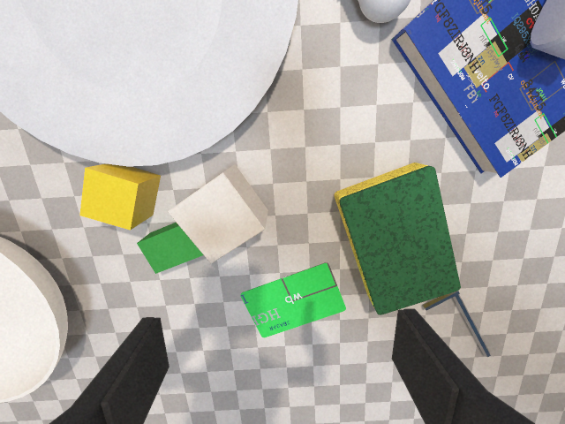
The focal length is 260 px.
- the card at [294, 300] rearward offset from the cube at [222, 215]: 7.2 centimeters
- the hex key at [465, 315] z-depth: 24.4 centimeters
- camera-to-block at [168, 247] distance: 20.4 centimeters
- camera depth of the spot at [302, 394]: 27.8 centimeters
